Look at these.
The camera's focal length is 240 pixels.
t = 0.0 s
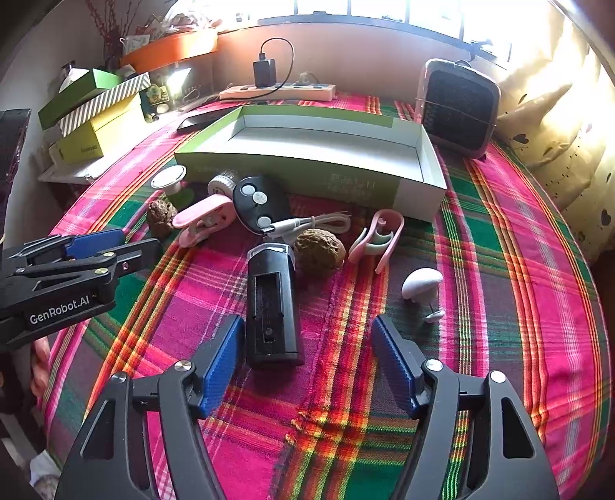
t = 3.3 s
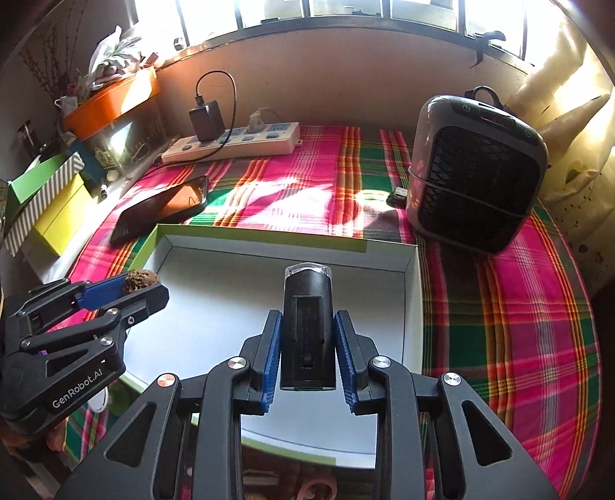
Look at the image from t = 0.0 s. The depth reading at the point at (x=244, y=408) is ten centimetres.
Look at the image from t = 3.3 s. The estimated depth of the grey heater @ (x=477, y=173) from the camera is thirteen centimetres.
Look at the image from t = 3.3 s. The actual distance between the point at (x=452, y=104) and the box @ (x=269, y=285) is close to twenty centimetres.
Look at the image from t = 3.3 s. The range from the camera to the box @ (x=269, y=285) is nineteen centimetres.
